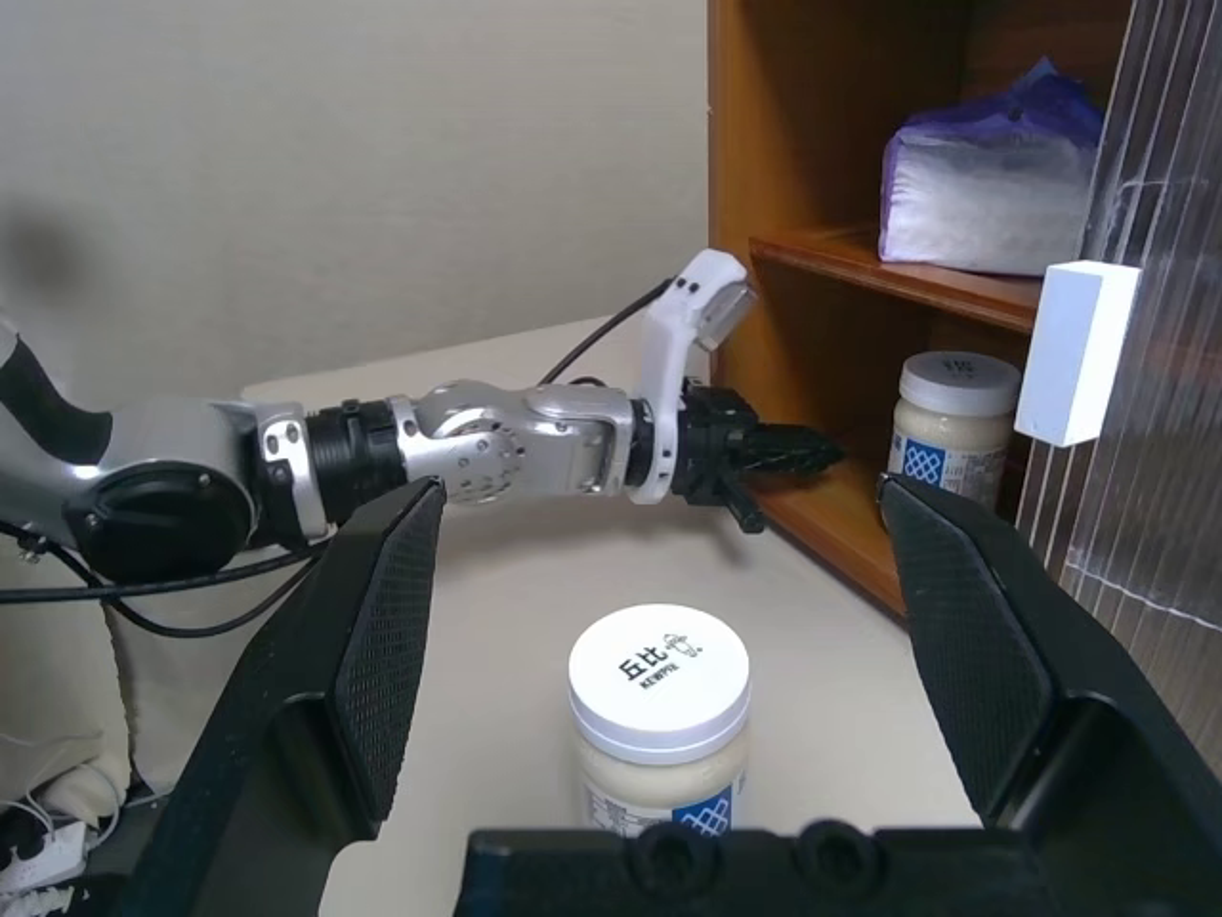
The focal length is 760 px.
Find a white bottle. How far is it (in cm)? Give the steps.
Pixel: (659, 673)
Endpoints: (576, 721), (748, 717)
Size in pixels = √((748 - 576)² + (721 - 717)²) = 172 px
True size ≈ 5.2 cm
Depth = focal length · true size / size in pixels = 760 · 5.2 / 172 = 23.0 cm
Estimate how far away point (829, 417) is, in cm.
48.6
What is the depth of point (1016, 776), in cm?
7.2
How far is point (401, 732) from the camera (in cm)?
8.5
